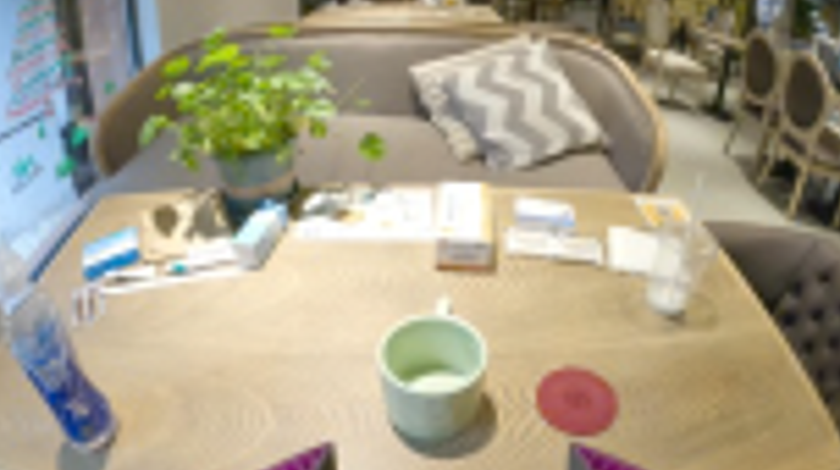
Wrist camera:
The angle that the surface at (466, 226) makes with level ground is 1°.
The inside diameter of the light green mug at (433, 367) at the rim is 9.3 centimeters.
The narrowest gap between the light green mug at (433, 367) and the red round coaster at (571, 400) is 6.2 centimeters.
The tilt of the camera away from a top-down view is 55°.
